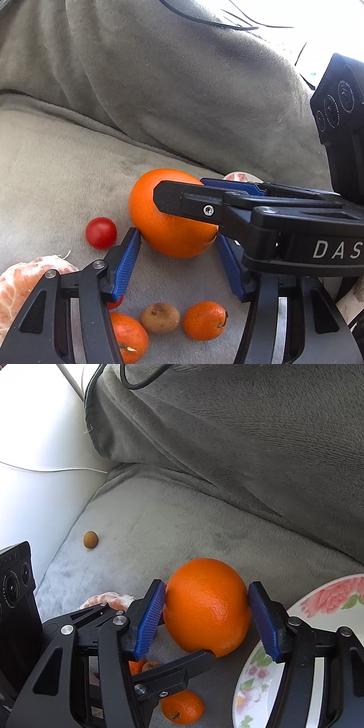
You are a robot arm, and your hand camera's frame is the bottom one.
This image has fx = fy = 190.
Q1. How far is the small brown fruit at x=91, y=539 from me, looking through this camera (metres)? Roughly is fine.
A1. 0.27 metres

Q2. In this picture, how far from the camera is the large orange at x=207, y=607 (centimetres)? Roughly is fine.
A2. 11 centimetres

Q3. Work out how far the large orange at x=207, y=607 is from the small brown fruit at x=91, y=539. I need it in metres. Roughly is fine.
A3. 0.23 metres

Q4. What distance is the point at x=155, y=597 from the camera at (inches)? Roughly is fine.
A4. 4 inches

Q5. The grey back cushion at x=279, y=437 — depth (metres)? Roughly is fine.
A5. 0.08 metres

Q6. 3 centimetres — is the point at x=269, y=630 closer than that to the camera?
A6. no

